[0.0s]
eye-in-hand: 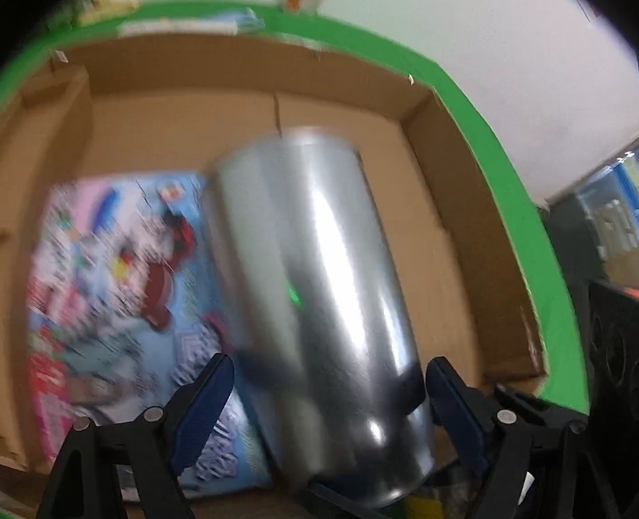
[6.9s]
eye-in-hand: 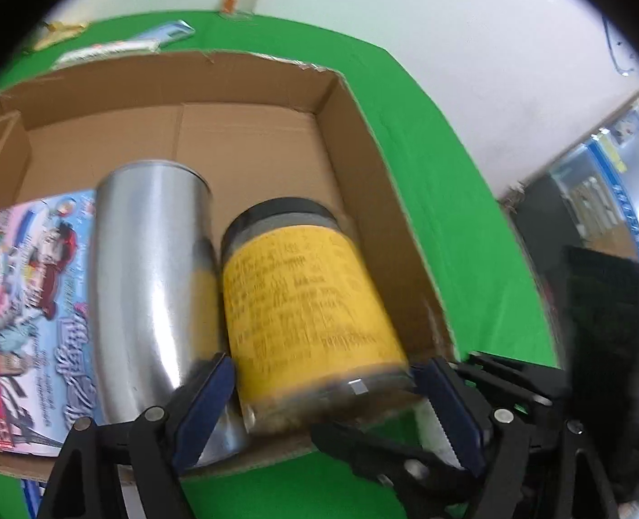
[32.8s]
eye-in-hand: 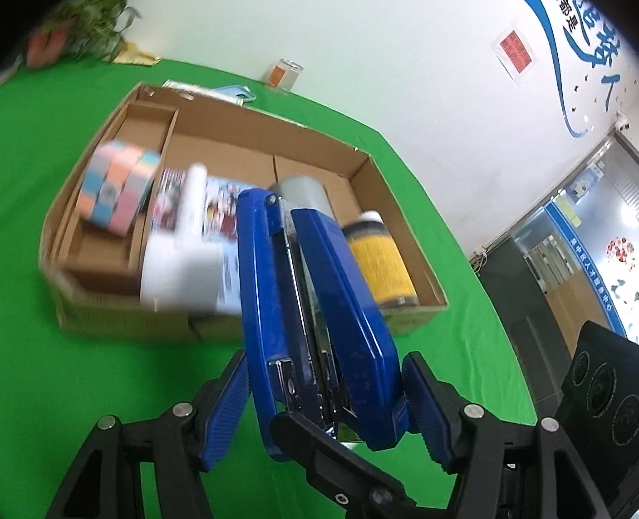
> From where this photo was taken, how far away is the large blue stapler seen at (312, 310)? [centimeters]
13.0
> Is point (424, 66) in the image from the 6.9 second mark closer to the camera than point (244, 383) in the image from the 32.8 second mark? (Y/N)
N.
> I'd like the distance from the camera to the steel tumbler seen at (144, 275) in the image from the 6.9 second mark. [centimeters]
11.2
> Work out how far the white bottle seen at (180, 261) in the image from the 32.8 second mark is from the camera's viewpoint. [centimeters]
17.8
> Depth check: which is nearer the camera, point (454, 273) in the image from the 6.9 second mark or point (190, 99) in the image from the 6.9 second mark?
point (190, 99) in the image from the 6.9 second mark
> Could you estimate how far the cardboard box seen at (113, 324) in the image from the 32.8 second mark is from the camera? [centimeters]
17.2
